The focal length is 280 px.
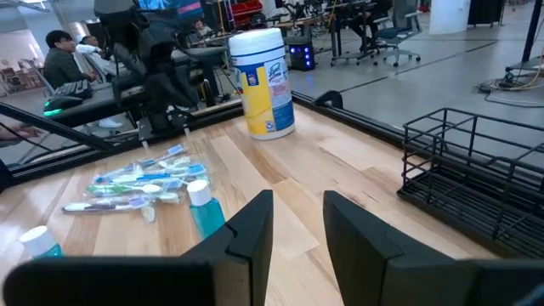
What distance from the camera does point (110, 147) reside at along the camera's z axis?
665 mm

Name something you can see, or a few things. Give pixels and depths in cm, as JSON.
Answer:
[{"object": "tub", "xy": [264, 84], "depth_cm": 53.3}]

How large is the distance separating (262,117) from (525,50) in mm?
3731

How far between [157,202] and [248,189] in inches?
5.93

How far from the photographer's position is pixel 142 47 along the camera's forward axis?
471 mm

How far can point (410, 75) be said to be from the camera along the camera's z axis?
11.951ft

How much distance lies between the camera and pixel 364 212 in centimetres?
8.2

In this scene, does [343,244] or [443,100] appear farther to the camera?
[443,100]

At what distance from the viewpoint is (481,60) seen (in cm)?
358.9

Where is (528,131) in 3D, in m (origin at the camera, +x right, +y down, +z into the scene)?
(1.863, -0.164, 1.991)

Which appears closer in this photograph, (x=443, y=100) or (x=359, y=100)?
(x=443, y=100)

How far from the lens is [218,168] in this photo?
1.691 feet

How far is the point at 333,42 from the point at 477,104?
9.811 ft

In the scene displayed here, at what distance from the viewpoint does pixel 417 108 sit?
2.681m

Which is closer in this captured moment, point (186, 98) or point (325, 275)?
point (325, 275)

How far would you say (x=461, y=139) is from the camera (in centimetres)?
203.2

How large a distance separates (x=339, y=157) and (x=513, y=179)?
23.0 centimetres

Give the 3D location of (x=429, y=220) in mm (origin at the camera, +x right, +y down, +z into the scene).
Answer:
(181, 77, 315)
